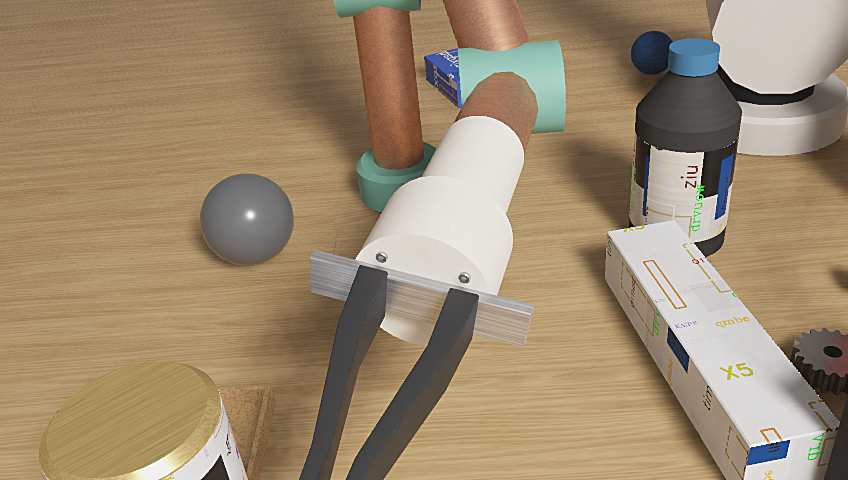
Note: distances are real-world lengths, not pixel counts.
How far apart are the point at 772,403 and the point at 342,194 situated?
1.260 feet

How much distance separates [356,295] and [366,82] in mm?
312

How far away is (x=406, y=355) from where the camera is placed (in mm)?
487

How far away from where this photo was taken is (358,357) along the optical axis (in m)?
0.294

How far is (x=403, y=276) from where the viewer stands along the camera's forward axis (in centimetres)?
31.4

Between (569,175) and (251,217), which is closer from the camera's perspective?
(251,217)

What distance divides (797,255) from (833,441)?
198 millimetres

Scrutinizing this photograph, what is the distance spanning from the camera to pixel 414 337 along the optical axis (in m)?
0.338

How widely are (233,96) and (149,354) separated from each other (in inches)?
16.39

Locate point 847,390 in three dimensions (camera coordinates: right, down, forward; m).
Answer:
(0.228, 0.081, 0.428)

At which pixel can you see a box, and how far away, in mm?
[719, 359], 405 mm

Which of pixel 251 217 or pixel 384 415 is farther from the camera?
pixel 251 217

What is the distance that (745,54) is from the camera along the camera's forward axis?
61.1 centimetres

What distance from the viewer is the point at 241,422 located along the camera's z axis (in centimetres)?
44.9

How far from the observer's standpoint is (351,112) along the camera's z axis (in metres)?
0.794

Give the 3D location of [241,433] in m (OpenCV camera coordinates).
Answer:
(-0.102, 0.108, 0.442)

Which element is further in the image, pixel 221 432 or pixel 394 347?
pixel 394 347

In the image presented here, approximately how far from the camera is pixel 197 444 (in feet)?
0.924

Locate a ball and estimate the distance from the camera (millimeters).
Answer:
[246,219], 542 millimeters
